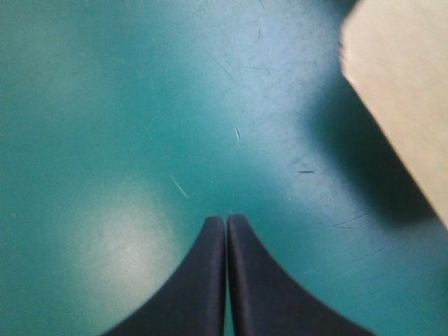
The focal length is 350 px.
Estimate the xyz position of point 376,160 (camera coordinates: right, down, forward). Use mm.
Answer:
(102, 6, 229)

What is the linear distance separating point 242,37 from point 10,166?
19.4cm

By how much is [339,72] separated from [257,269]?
0.188 meters

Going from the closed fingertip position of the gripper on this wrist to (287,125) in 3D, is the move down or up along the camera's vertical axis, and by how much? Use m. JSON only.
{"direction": "up", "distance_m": 0.049}

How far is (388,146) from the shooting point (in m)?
0.229

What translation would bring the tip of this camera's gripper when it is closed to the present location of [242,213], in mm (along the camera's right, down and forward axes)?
(13, 12, 116)

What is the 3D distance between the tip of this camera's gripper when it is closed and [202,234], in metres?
0.021

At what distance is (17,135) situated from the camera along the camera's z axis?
0.851 ft

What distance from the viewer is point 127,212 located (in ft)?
0.805

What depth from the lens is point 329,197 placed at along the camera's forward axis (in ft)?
0.756

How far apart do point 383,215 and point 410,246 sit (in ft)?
0.083

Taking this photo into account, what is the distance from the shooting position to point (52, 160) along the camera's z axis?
0.255 metres

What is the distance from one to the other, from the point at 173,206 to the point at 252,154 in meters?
0.066

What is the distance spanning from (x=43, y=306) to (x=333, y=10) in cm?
29.0

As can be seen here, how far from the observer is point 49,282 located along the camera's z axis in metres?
0.248

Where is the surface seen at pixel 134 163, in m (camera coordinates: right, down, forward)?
(-0.062, 0.009, 0.247)

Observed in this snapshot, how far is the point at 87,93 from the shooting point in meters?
0.255

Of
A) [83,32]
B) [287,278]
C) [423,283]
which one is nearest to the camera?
[287,278]

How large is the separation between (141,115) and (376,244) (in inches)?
7.15

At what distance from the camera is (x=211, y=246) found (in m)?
0.094

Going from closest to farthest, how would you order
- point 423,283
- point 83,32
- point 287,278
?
point 287,278 < point 423,283 < point 83,32

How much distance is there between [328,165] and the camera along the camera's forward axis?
0.232 metres

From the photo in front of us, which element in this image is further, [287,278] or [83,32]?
[83,32]

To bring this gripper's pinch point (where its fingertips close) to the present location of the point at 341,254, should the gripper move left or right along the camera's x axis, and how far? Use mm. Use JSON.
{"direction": "right", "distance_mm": 77}

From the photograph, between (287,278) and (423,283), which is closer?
(287,278)

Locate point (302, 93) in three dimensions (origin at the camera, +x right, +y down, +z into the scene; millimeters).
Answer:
(55, -39, 238)
